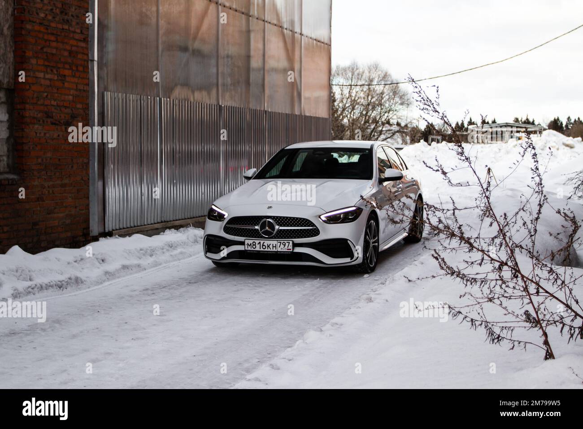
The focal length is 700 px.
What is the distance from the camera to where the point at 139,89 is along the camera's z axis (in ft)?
38.8

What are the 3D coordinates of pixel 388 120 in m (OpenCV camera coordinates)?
(10.75, -10.45, 77.00)

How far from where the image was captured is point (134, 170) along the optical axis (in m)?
11.5

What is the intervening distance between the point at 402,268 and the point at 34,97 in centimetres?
534

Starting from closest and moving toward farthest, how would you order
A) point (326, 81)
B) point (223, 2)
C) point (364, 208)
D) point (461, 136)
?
1. point (461, 136)
2. point (364, 208)
3. point (223, 2)
4. point (326, 81)

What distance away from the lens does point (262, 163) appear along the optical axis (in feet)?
55.2

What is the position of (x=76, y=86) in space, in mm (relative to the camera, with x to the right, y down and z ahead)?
(-3069, -1827, 9930)

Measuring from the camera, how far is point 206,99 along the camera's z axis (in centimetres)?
1414

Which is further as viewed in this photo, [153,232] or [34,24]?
[153,232]

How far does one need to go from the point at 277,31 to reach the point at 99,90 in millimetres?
8094

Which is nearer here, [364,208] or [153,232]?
[364,208]

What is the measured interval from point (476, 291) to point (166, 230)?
6577mm

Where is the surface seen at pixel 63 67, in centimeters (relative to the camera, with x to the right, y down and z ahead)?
(-317, -205, 969)

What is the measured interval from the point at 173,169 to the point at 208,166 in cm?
149

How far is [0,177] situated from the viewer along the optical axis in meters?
8.72

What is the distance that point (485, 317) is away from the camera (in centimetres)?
529

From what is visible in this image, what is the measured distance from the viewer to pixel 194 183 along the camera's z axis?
13.5m

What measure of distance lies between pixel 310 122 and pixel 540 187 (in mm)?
15392

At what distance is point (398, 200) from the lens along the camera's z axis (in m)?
5.49

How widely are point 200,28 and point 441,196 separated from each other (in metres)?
10.5

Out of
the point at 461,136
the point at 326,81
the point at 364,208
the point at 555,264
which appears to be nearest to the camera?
the point at 461,136

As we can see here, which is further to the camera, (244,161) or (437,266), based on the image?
(244,161)

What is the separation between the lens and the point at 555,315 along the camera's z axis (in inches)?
224
